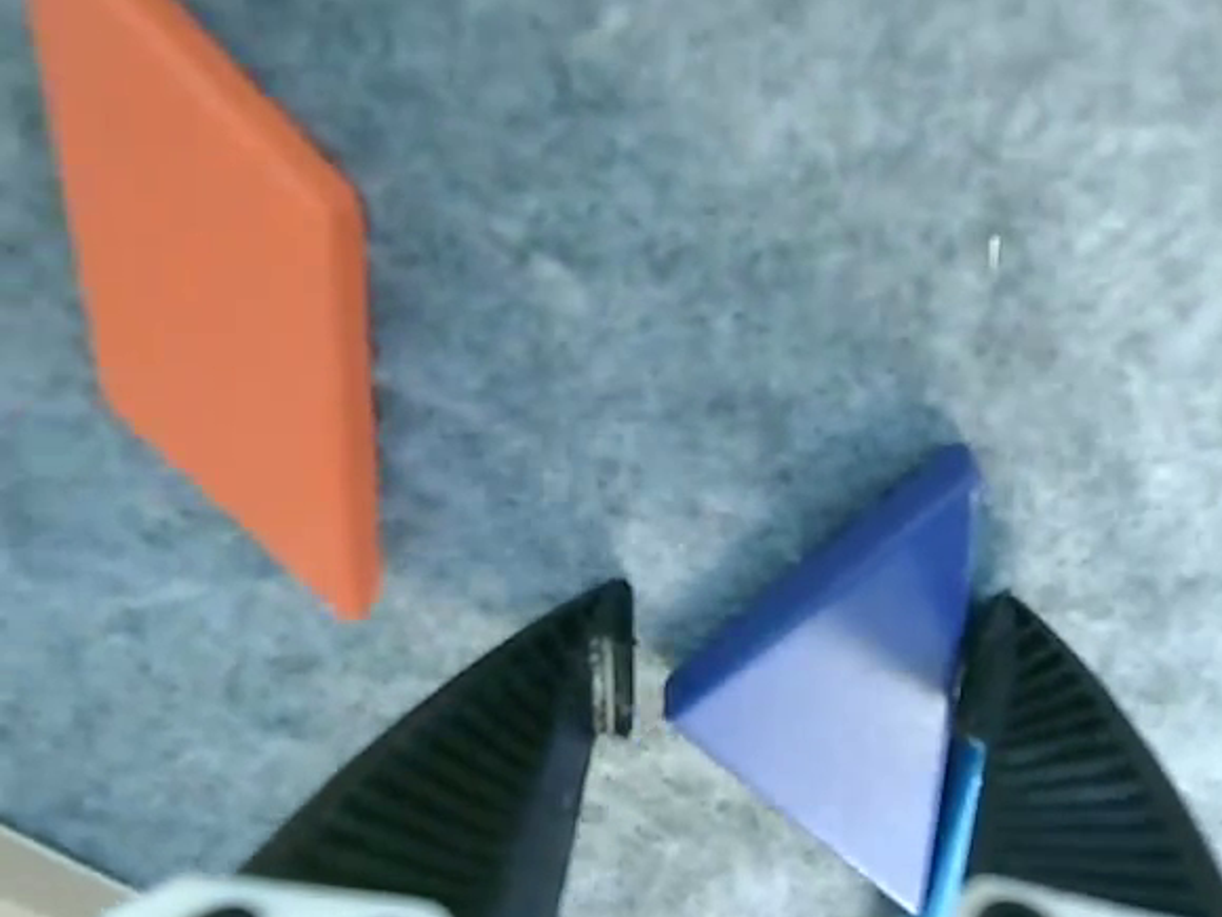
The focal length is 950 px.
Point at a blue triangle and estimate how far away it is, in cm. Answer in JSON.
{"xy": [843, 667], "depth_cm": 11.0}
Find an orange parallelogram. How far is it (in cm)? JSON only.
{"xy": [222, 256], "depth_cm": 9.1}
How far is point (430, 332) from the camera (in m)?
0.10
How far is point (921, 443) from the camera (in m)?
0.11
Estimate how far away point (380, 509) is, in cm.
11.3
